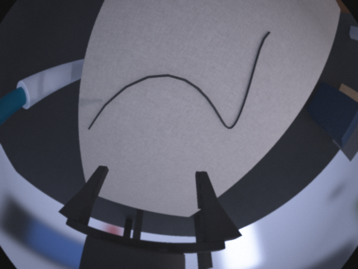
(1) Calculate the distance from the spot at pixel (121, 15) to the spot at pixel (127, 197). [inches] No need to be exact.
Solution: Somewhere around 22 in.
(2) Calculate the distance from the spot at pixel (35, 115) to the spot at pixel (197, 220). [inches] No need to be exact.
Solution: Somewhere around 122 in.
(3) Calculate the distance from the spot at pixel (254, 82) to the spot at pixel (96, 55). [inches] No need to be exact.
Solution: Somewhere around 12 in.
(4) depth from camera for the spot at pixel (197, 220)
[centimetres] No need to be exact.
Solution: Estimated at 217 cm.
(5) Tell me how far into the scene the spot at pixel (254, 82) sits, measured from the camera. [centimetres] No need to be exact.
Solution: Its depth is about 21 cm.
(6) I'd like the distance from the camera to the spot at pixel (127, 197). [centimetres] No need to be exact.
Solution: The depth is 45 cm.
